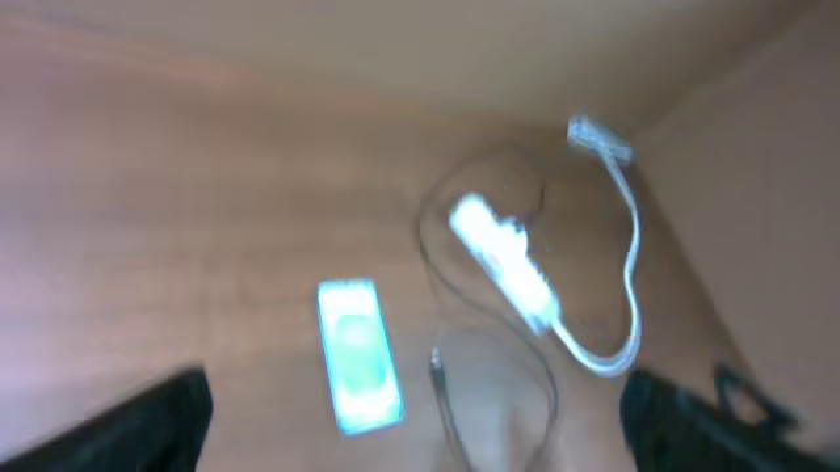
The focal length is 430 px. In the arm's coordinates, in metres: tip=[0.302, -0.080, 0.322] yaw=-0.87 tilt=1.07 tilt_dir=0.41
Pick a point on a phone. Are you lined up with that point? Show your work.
Phone: at (357, 354)
Spot straight below the gripper: (223, 461)
Gap right in the picture ≈ 0.108 m
Gap up in the picture ≈ 0.105 m
Picture right, in the arm's axes = (cos(yaw), sin(yaw)) = (cos(-0.87), sin(-0.87)) = (0.645, -0.764)
Picture up, in the arm's axes = (-sin(yaw), cos(yaw)) = (0.764, 0.645)
Move = gap right * picture right + gap up * picture up = 0.108 * (0.645, -0.764) + 0.105 * (0.764, 0.645) = (0.150, -0.015) m
New position = tip + move = (0.302, -0.080) + (0.150, -0.015) = (0.452, -0.095) m
Length of the move = sqrt(0.150^2 + (-0.015)^2) = 0.151 m
Lined up (within 0.02 m)? 0.151 >= 0.02, so no
